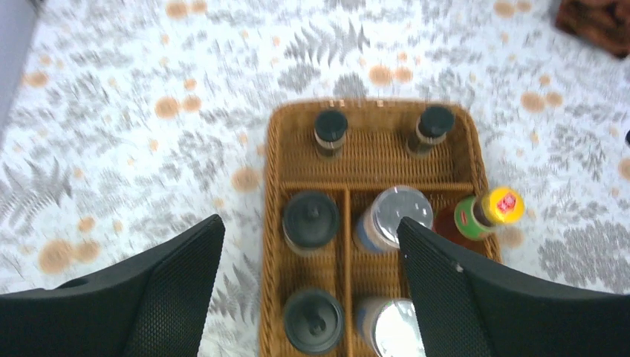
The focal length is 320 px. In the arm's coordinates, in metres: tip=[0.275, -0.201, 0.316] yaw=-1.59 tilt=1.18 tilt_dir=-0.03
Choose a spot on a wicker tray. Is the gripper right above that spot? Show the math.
Wicker tray: at (374, 165)
Spot straight below the gripper: (307, 262)
Error right in the image ≈ 0.101 m
Error up in the image ≈ 0.144 m
Image right, in the arm's axes = (cos(yaw), sin(yaw)) = (cos(-1.59), sin(-1.59)) = (-0.019, -1.000)
Image up, in the arm's axes = (-sin(yaw), cos(yaw)) = (1.000, -0.019)
Move = error right × image right + error up × image up = 0.101 × (-0.019, -1.000) + 0.144 × (1.000, -0.019) = (0.142, -0.104) m
Target = tip + move = (0.275, -0.201) + (0.142, -0.104) = (0.417, -0.305) m
Length of the move = √(0.142² + (-0.104)²) = 0.176 m
Lined up (within 0.02 m)? 0.176 ≥ 0.02, so no
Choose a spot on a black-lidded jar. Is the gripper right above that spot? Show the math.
Black-lidded jar: at (436, 120)
Spot straight below the gripper: (307, 262)
Error right in the image ≈ 0.156 m
Error up in the image ≈ 0.162 m
Image right, in the arm's axes = (cos(yaw), sin(yaw)) = (cos(-1.59), sin(-1.59)) = (-0.019, -1.000)
Image up, in the arm's axes = (-sin(yaw), cos(yaw)) = (1.000, -0.019)
Move = error right × image right + error up × image up = 0.156 × (-0.019, -1.000) + 0.162 × (1.000, -0.019) = (0.159, -0.159) m
Target = tip + move = (0.275, -0.201) + (0.159, -0.159) = (0.434, -0.360) m
Length of the move = √(0.159² + (-0.159)²) = 0.225 m
Lined up (within 0.02 m)? 0.225 ≥ 0.02, so no
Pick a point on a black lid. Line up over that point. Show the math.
Black lid: at (313, 312)
Spot straight below the gripper: (307, 262)
Error right in the image ≈ 0.006 m
Error up in the image ≈ -0.054 m
Image right, in the arm's axes = (cos(yaw), sin(yaw)) = (cos(-1.59), sin(-1.59)) = (-0.019, -1.000)
Image up, in the arm's axes = (-sin(yaw), cos(yaw)) = (1.000, -0.019)
Move = error right × image right + error up × image up = 0.006 × (-0.019, -1.000) + (-0.054) × (1.000, -0.019) = (-0.054, -0.005) m
Target = tip + move = (0.275, -0.201) + (-0.054, -0.005) = (0.221, -0.206) m
Length of the move = √((-0.054)² + (-0.005)²) = 0.054 m
Lined up before moving (within 0.02 m)? 0.054 ≥ 0.02, so no
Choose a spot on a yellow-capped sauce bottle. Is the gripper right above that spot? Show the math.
Yellow-capped sauce bottle: at (466, 221)
Spot straight below the gripper: (307, 262)
Error right in the image ≈ 0.157 m
Error up in the image ≈ 0.031 m
Image right, in the arm's axes = (cos(yaw), sin(yaw)) = (cos(-1.59), sin(-1.59)) = (-0.019, -1.000)
Image up, in the arm's axes = (-sin(yaw), cos(yaw)) = (1.000, -0.019)
Move = error right × image right + error up × image up = 0.157 × (-0.019, -1.000) + 0.031 × (1.000, -0.019) = (0.028, -0.158) m
Target = tip + move = (0.275, -0.201) + (0.028, -0.158) = (0.303, -0.359) m
Length of the move = √(0.028² + (-0.158)²) = 0.160 m
Lined up (within 0.02 m)? 0.160 ≥ 0.02, so no
